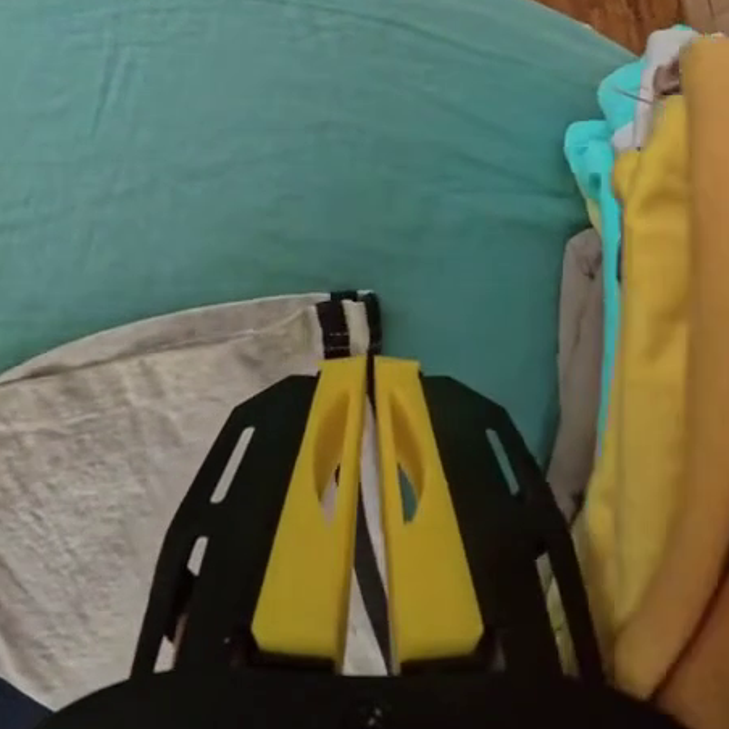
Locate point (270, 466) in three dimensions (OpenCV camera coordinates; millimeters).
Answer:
(-18, 20, 84)

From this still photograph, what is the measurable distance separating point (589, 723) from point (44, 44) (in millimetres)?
326

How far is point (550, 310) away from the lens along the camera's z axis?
0.884ft

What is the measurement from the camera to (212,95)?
0.201 meters

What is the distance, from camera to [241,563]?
68 mm

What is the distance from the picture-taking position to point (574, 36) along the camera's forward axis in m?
0.246

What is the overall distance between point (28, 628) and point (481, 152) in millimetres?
349

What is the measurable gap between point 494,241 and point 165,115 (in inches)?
7.61

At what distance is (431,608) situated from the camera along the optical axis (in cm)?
6.2

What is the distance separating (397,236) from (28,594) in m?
0.259

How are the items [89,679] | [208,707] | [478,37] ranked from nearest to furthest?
[208,707] → [89,679] → [478,37]

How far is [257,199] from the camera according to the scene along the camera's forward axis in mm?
216

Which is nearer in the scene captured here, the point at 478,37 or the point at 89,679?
the point at 89,679

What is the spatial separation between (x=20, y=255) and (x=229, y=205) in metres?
0.114

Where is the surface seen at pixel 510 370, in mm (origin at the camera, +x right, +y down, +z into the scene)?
(89, 3, 268)

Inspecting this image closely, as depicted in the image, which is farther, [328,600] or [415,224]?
[415,224]

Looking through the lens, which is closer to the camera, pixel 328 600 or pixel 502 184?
pixel 328 600

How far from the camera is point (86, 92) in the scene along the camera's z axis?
0.184 meters

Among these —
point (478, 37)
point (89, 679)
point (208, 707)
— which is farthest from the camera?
point (478, 37)

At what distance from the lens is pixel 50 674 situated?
0.162m

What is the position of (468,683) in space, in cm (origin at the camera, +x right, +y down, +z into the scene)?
(1.3, 4.0, 4.8)

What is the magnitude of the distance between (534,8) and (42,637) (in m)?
0.465

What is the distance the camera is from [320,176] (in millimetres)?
222
